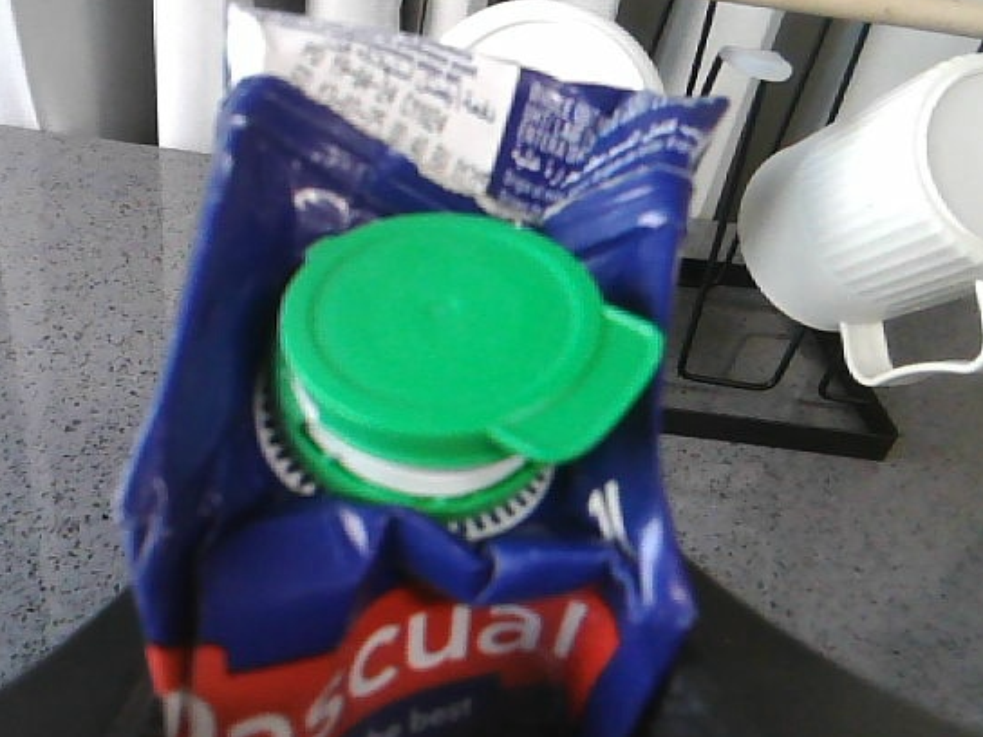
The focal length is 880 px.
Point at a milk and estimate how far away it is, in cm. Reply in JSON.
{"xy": [393, 557], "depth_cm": 7.4}
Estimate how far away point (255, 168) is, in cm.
7.9
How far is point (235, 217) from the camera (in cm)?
7.7
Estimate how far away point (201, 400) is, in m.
0.072
